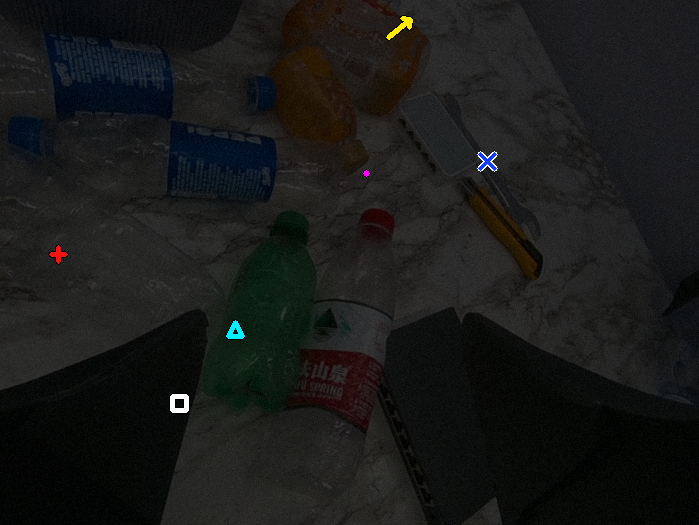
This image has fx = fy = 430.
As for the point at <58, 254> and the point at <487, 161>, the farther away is the point at <487, 161>.
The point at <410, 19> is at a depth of 587 millimeters.
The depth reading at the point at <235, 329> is 272 millimeters.
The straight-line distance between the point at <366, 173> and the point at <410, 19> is 290 millimeters.
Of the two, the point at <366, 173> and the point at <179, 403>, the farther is the point at <366, 173>.
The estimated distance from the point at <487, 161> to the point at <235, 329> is 405 millimeters.
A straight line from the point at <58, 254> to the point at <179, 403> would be 223 millimeters long.
